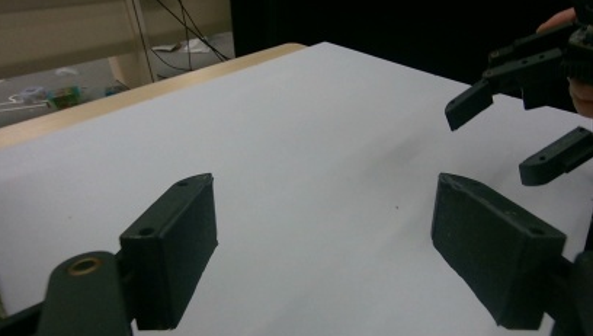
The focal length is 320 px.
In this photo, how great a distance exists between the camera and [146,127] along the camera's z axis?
39.1 cm

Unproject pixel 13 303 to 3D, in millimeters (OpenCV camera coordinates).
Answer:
(-191, 91, 213)

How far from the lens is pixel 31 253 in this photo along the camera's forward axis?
0.799ft

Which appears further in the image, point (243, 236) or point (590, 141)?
point (243, 236)

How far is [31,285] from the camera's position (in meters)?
0.22

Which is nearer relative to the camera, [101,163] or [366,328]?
[366,328]

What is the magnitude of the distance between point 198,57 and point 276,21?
85.6 centimetres

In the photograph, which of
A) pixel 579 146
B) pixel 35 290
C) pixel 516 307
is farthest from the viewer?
pixel 35 290

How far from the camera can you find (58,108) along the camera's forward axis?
5.241 ft

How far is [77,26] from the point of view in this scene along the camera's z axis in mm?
1290

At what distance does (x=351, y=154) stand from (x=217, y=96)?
221mm

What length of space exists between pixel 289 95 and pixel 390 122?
151 millimetres

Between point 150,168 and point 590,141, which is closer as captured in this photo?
point 590,141

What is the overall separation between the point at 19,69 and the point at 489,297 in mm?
1684

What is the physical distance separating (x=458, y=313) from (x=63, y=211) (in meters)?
0.33

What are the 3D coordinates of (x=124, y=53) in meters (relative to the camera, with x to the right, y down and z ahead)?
(-0.791, -0.528, 1.451)

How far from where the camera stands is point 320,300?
0.22 meters

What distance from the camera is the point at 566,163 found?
190mm

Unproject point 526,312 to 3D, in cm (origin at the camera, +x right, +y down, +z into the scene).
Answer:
(5.2, 3.2, 7.0)

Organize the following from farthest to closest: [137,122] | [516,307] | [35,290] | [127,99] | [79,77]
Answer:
1. [79,77]
2. [127,99]
3. [137,122]
4. [35,290]
5. [516,307]

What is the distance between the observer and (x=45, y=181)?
0.31 meters

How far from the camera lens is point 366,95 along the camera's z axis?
0.48 m

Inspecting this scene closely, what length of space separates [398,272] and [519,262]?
0.615ft
